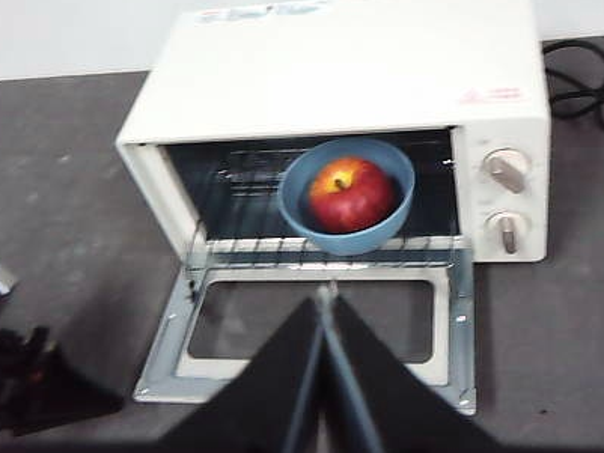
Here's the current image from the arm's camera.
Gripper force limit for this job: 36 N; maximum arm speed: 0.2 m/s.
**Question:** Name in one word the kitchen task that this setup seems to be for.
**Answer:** Heating

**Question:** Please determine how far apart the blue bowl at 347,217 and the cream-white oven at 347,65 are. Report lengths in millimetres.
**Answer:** approximately 135 mm

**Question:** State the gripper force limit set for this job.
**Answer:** 36 N

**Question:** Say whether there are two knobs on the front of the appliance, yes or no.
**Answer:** Yes, there are two knobs on its front.

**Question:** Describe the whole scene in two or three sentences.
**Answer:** A white toaster oven sits on a dark grey surface with its door folded down. A blue bowl holding a red and yellow apple rests on the rack at the oven's opening. Dark gripper fingers reach in from the bottom of the view, and a black cable lies at the right.

